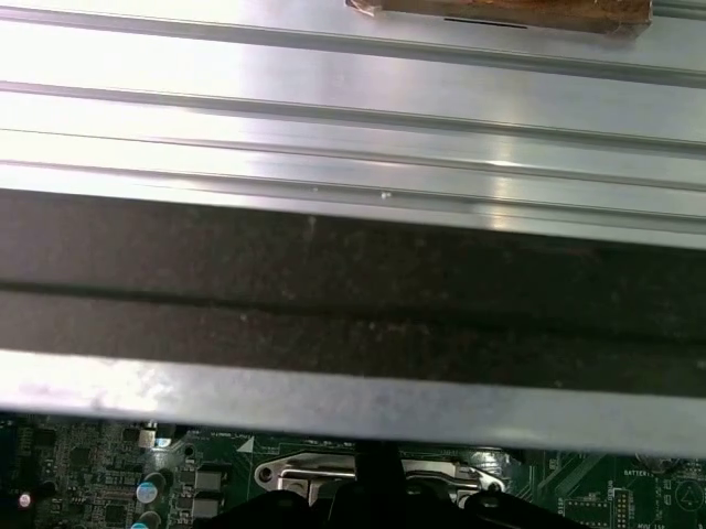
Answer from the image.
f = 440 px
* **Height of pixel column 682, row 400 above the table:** 18.1cm.
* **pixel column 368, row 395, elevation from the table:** 18.1cm.
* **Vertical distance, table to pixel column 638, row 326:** 18.2cm.
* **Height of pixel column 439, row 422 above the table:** 18.1cm.
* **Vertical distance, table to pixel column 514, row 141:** 0.0cm.
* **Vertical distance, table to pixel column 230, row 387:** 18.1cm.
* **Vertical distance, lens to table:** 21.8cm.
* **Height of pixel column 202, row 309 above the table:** 18.1cm.
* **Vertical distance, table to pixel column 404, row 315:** 18.1cm.
